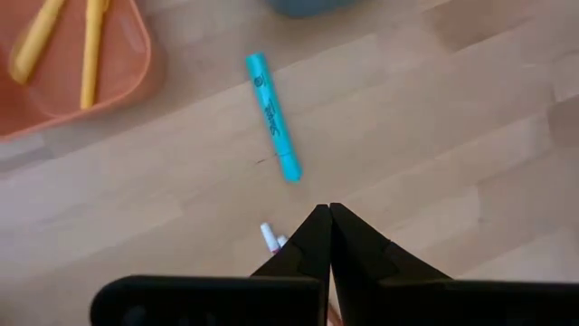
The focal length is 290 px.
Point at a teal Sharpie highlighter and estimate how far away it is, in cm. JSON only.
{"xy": [264, 87], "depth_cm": 25.8}
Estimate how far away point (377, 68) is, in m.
0.286
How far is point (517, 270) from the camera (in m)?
0.345
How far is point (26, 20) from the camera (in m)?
0.231
